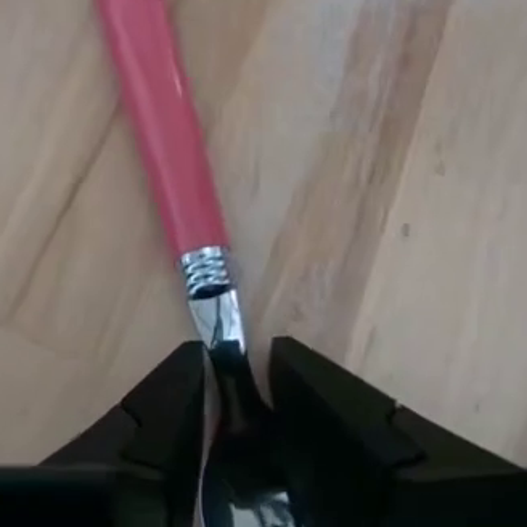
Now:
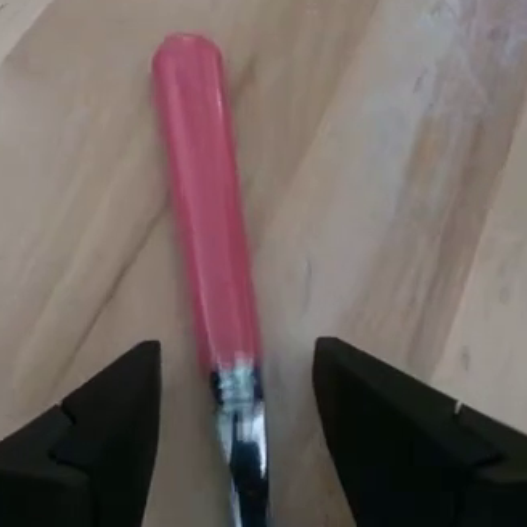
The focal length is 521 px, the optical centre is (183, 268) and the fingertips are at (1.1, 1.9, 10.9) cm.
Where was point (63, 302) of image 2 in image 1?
[27, 210]
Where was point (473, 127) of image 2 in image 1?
[408, 15]
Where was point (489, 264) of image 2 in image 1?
[427, 140]
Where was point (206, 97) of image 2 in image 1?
[150, 16]
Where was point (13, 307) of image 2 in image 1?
out of view
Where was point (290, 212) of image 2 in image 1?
[235, 108]
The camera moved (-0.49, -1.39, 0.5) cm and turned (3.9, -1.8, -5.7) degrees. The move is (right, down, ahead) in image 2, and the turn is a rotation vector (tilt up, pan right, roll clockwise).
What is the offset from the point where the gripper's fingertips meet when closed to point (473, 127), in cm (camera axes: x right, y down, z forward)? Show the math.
In image 1: (408, 15)
Lens distortion: small
With the camera's turn undone = (408, 15) rotated by (-3.9, 1.8, 5.7) degrees = (443, 78)
Shift in y = 78 - 127 = -49 px
Pixels from centre = 78 - 268 = -190 px
Depth = (focal length * move down - pixels from centre * move ahead) / shift = (521 * (-1.39) - (-190) * 0.5) / (-49) = (-724.19 - (-95)) / (-49) = -629.19 / (-49) = 12.8 cm
Right of the camera = (x - centre x) * depth / focal length = (473 - 183) * 12.8 / 521 = 7.1 cm
Down from the camera = (y - centre y) * depth / focal length = (127 - 268) * 12.8 / 521 = -3.5 cm
From the fingertips = (right, down, depth) - fingertips = (7.1, -3.5, 12.8) - (1.1, 1.9, 10.9) = (6.0, -5.4, 1.9) cm
If I closed now, would that point be between the fingertips? no
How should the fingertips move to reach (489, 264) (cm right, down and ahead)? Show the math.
In image 1: (427, 140)
Lens distortion: small
With the camera's turn undone = (427, 140) rotated by (-3.9, 1.8, 5.7) degrees = (454, 201)
Shift in y = 201 - 264 = -63 px
Pixels from centre = 201 - 268 = -67 px
Depth = (focal length * move down - pixels from centre * move ahead) / shift = (521 * (-1.39) - (-67) * 0.5) / (-63) = (-724.19 - (-33.5)) / (-63) = -690.69 / (-63) = 11.0 cm
Right of the camera = (x - centre x) * depth / focal length = (489 - 183) * 11.0 / 521 = 6.5 cm
Down from the camera = (y - centre y) * depth / focal length = (264 - 268) * 11.0 / 521 = -0.1 cm
From the fingertips = (right, down, depth) - fingertips = (6.5, -0.1, 11.0) - (1.1, 1.9, 10.9) = (5.4, -2.0, 0.1) cm
If I closed now, would that point be between the fingertips? no
